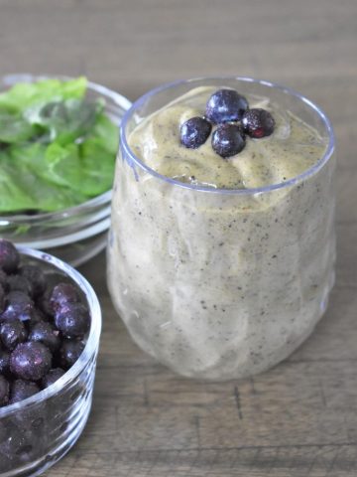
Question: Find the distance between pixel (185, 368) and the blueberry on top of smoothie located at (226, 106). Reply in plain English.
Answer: 10.5 cm

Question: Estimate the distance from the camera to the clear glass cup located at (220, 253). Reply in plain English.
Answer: 47.4 cm, roughly.

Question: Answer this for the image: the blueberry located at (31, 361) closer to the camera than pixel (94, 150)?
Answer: Yes

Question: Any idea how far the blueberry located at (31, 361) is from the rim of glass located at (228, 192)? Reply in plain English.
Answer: Roughly 9.1 cm.

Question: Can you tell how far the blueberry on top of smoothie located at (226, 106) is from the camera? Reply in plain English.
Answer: The camera is 48.1 cm from the blueberry on top of smoothie located at (226, 106).

